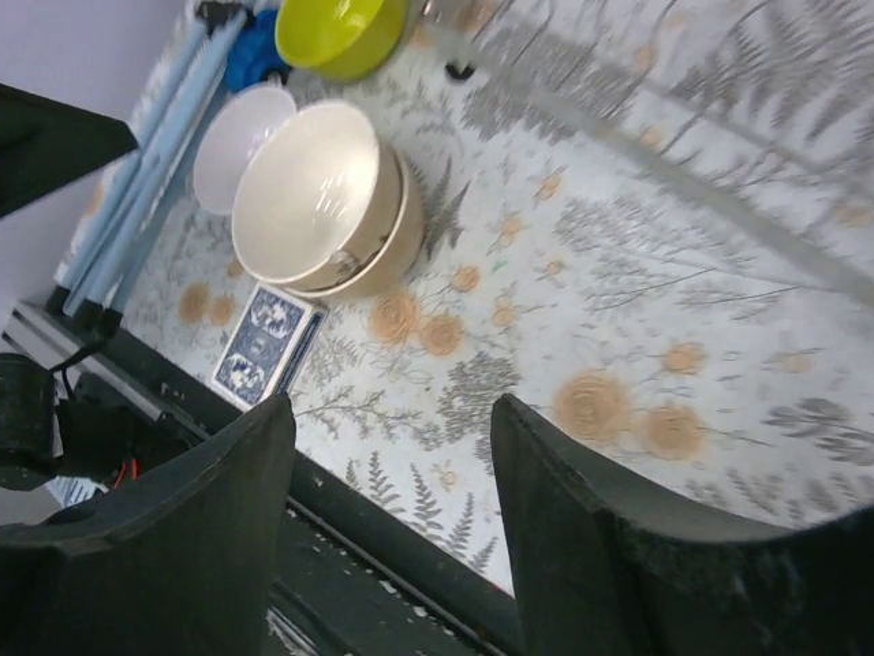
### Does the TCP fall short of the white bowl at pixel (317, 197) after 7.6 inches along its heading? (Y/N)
Y

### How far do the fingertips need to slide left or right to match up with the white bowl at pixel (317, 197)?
Something like 2.1 inches to the left.

